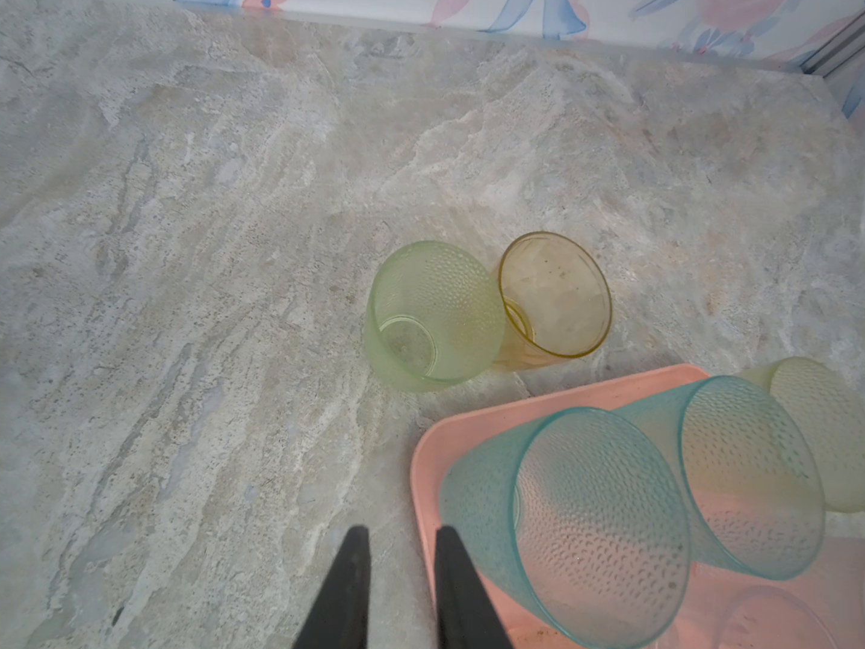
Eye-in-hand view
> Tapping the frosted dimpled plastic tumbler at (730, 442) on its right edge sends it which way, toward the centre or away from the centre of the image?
toward the centre
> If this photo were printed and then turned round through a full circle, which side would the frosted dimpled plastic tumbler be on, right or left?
right
